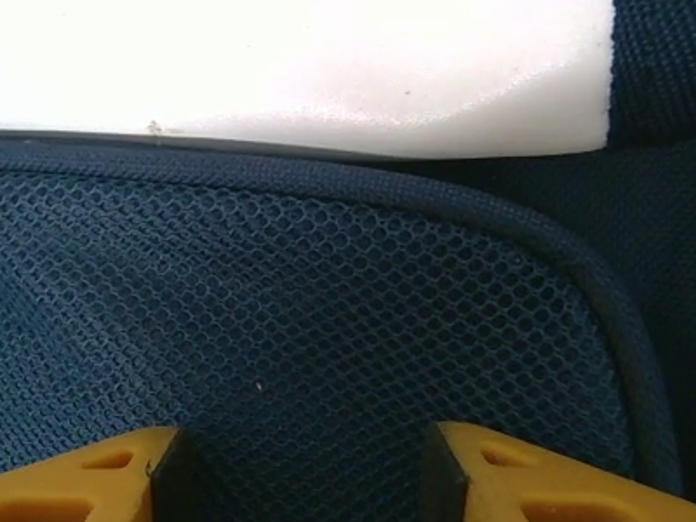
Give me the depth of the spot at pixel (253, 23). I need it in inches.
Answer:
3.4 inches
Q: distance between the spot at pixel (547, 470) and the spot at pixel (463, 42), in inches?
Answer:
2.0 inches
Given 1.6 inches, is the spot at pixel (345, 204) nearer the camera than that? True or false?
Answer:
false
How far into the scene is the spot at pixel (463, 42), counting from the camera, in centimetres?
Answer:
8.2 centimetres
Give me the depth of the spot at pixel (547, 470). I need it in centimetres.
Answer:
7.9 centimetres
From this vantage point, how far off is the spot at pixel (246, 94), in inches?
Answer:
3.5 inches
